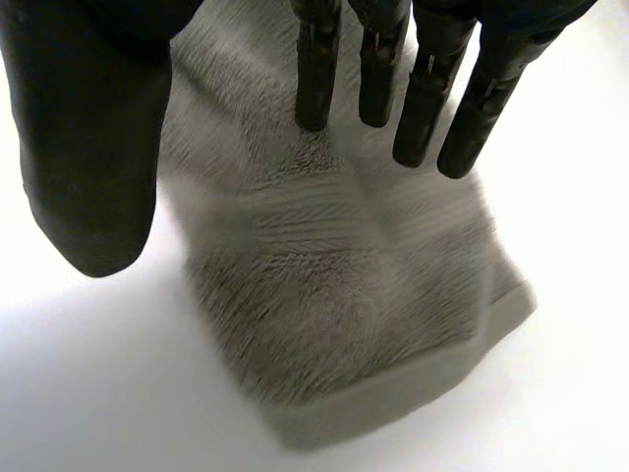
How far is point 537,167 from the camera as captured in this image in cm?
37.1

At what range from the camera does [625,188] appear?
1.281ft

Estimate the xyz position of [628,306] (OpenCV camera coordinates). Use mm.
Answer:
(290, 67, 350)

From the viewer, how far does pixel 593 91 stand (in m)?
0.432

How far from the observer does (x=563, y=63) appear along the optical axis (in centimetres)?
43.3

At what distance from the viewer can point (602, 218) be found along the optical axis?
0.374m

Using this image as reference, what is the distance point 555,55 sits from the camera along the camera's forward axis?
1.426 ft

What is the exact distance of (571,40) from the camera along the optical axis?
460mm

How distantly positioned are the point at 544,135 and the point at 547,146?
0.012m

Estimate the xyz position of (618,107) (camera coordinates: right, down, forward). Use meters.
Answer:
(0.352, -0.143, 0.439)

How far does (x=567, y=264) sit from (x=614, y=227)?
0.076 m

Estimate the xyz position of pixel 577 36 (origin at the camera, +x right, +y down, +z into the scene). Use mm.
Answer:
(326, -239, 469)

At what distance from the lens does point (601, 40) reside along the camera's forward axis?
48.7 centimetres

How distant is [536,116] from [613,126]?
107 mm

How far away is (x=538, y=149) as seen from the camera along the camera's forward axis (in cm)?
37.8
